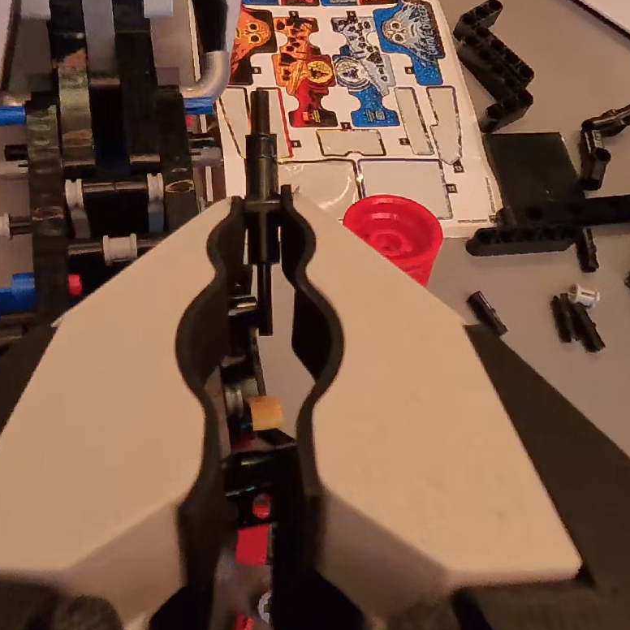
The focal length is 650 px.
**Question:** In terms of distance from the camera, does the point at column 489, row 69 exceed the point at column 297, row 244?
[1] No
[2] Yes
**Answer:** 2

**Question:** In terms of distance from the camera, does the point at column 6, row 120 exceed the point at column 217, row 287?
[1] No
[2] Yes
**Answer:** 2

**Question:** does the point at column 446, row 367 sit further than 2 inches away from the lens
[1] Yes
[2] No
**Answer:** 1

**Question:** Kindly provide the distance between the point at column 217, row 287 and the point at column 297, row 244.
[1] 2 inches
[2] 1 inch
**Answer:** 2

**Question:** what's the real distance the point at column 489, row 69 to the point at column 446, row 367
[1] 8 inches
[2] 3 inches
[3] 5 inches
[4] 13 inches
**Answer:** 1

